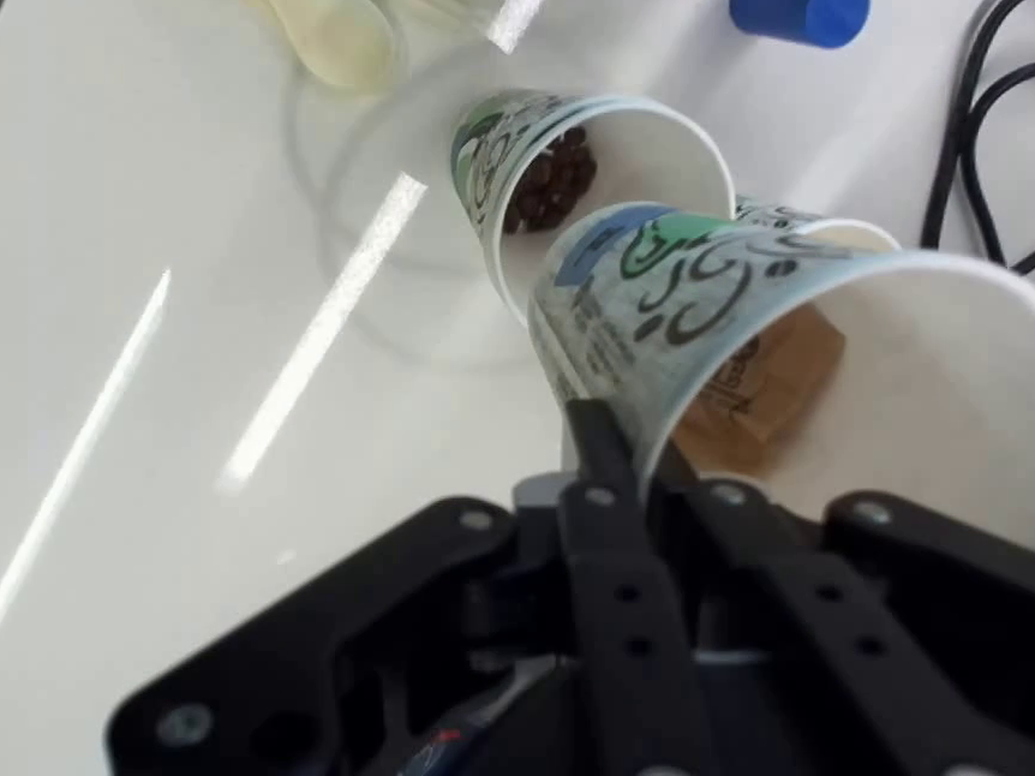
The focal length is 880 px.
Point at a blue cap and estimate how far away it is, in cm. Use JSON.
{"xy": [801, 7], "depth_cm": 34.9}
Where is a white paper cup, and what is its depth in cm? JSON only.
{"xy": [715, 308], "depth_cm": 14.9}
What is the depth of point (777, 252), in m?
0.152
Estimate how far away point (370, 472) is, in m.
0.458
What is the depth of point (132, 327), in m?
0.396
